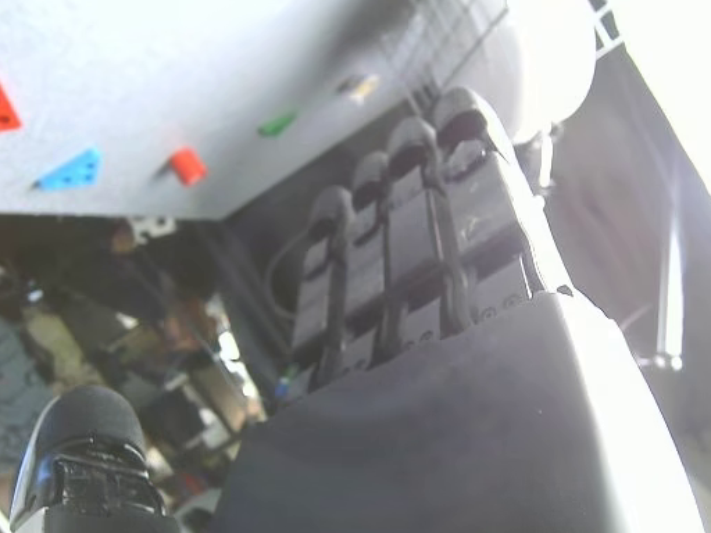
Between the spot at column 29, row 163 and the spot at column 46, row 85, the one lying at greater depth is the spot at column 29, row 163.
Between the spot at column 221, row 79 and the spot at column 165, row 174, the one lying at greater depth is the spot at column 165, row 174.
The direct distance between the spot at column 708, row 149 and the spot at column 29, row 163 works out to 64 cm.
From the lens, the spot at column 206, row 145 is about 53 cm away.
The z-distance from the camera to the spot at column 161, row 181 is 54 cm.
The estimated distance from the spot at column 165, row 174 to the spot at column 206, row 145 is 6 cm.
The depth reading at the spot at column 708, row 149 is 49 cm.
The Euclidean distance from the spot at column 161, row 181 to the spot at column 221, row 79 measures 19 cm.
